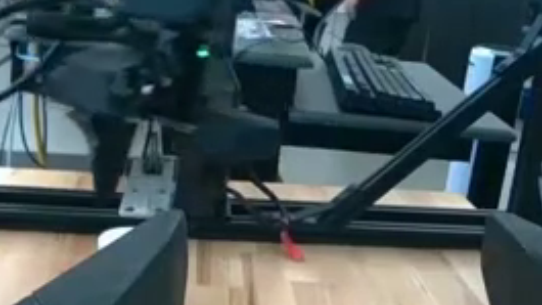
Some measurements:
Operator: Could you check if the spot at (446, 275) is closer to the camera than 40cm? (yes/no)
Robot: no
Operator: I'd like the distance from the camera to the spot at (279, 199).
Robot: 73.1cm
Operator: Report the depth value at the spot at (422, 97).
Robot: 102.8cm
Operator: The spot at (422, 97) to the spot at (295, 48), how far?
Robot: 21.3cm
